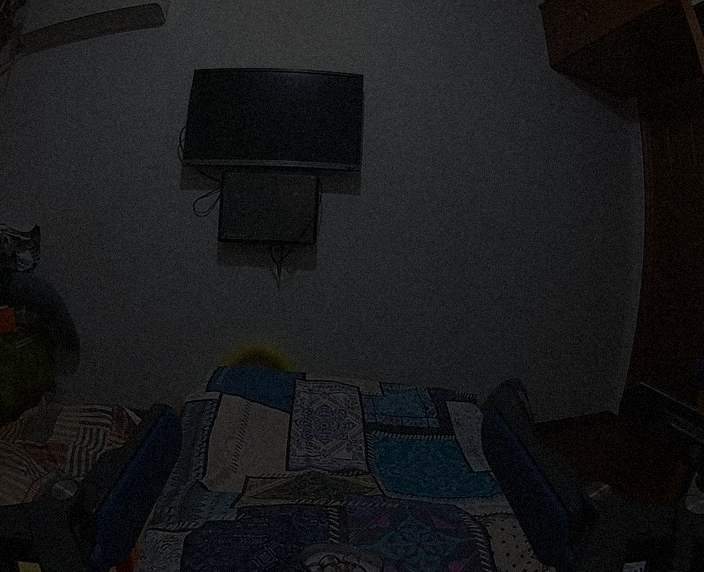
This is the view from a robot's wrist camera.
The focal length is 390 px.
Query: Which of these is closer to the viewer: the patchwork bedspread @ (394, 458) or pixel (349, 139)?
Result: the patchwork bedspread @ (394, 458)
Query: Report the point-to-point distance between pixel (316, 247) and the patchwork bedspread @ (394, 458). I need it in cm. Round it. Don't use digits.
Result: one hundred three centimetres
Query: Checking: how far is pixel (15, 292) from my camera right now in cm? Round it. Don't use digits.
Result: one hundred thirteen centimetres
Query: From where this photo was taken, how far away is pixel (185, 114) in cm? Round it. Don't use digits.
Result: one hundred forty-nine centimetres
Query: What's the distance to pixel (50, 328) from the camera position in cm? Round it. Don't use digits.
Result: one hundred thirty-two centimetres
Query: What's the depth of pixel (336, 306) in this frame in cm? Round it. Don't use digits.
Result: one hundred sixty-eight centimetres
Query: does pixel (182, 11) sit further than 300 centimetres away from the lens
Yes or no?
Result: no
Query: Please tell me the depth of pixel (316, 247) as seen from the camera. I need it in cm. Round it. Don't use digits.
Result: one hundred sixty-four centimetres
